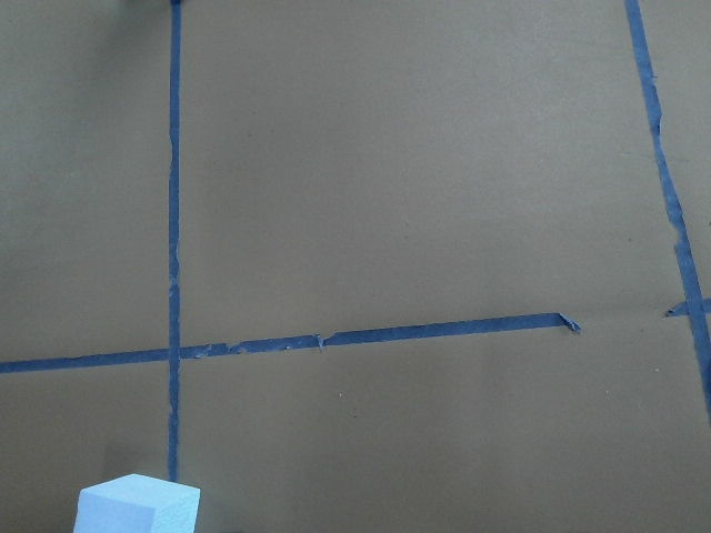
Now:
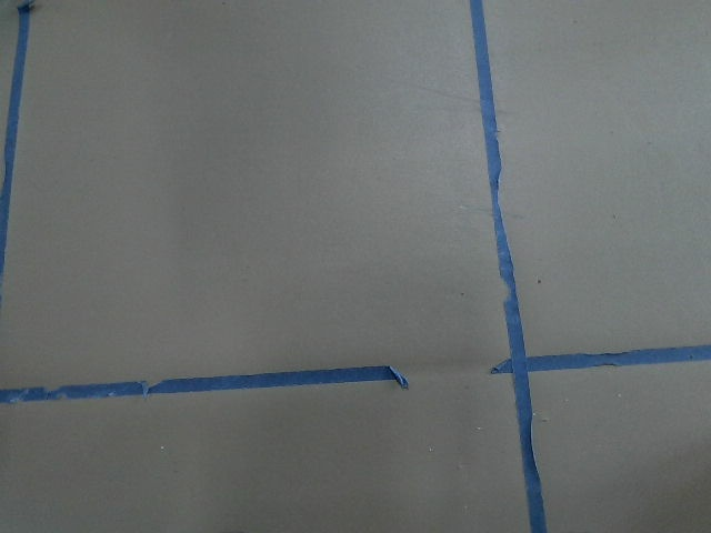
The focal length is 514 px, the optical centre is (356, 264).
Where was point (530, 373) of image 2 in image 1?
[707, 314]
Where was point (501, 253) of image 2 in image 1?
[668, 198]
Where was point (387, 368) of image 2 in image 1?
[556, 314]
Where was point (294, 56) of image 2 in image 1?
[437, 21]
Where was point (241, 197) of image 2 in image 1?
[396, 159]
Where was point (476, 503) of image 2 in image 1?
[659, 442]
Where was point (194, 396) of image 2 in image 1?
[367, 347]
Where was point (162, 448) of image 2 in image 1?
[341, 395]
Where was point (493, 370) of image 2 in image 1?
[669, 313]
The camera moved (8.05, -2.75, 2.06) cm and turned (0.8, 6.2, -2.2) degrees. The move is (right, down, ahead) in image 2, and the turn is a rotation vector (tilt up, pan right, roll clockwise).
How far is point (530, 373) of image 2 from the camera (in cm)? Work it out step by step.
In image 1: (707, 314)
Lens distortion: small
With the camera's turn undone = (707, 314) rotated by (-0.8, -6.2, 2.2) degrees = (629, 329)
Shift in x = 629 − 530 = 99 px
Pixels from centre = 629 − 356 = 273 px
Depth = (focal length × move right − pixels from centre × move ahead) / shift = (514 × 8.05 − 273 × 2.06) / 99 = (4137.7 − 562.38) / 99 = 3575.32 / 99 = 36.1 cm
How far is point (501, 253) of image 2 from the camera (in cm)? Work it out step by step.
In image 1: (668, 198)
Lens distortion: small
With the camera's turn undone = (668, 198) rotated by (-0.8, -6.2, 2.2) degrees = (598, 219)
Shift in x = 598 − 501 = 97 px
Pixels from centre = 598 − 356 = 242 px
Depth = (focal length × move right − pixels from centre × move ahead) / shift = (514 × 8.05 − 242 × 2.06) / 97 = (4137.7 − 498.52) / 97 = 3639.18 / 97 = 37.5 cm
